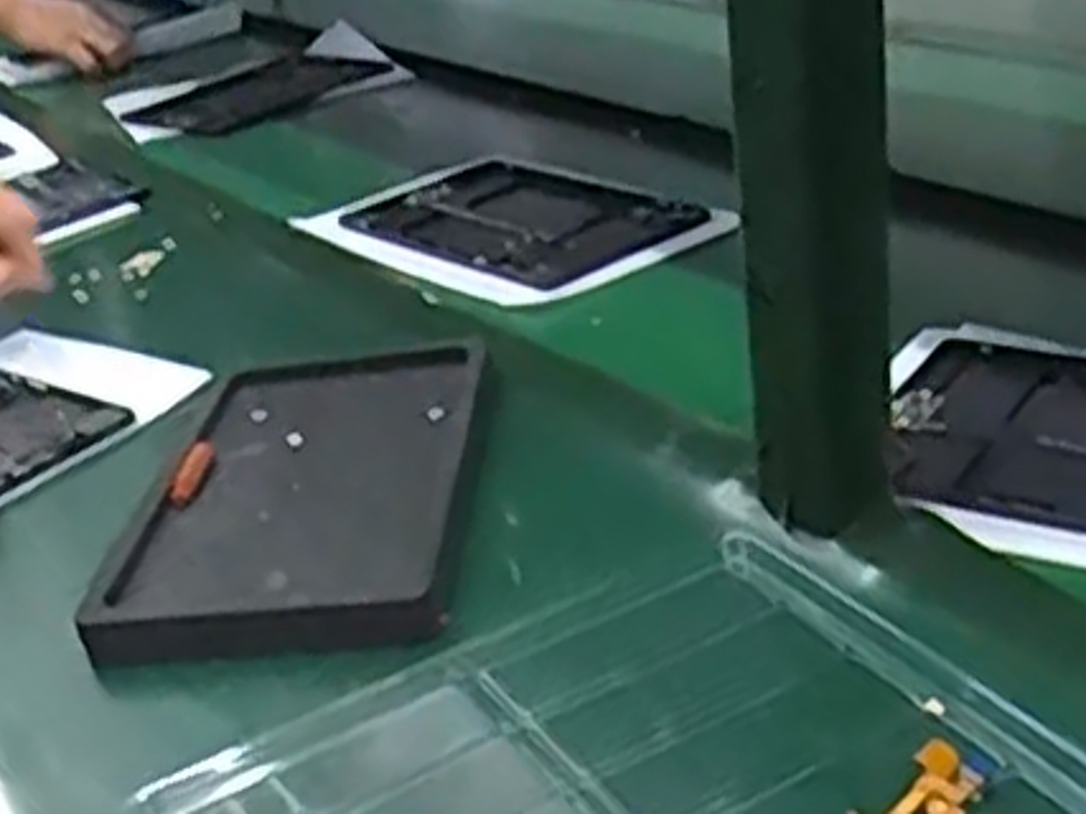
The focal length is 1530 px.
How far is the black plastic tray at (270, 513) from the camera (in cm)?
75.0
